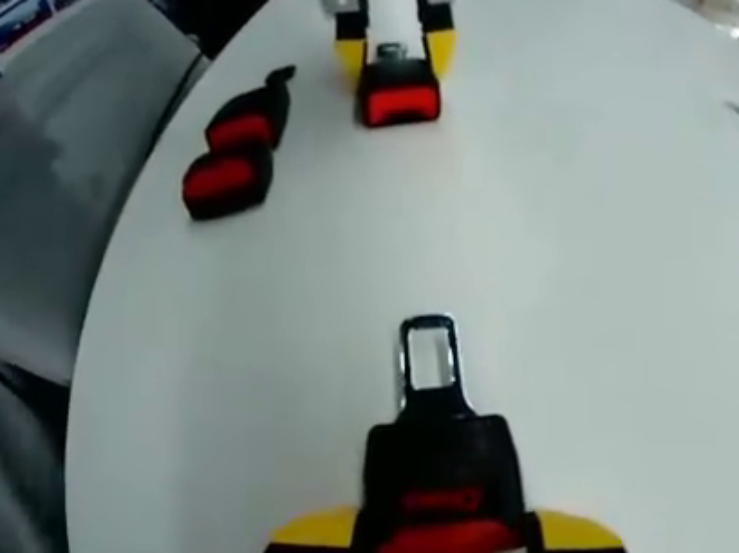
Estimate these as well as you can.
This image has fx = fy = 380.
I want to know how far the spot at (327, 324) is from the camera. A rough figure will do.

approx. 16 centimetres

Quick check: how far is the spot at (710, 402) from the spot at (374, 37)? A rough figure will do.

approx. 43 centimetres

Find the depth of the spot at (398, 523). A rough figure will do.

approx. 9 centimetres

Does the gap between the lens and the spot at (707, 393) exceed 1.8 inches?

yep

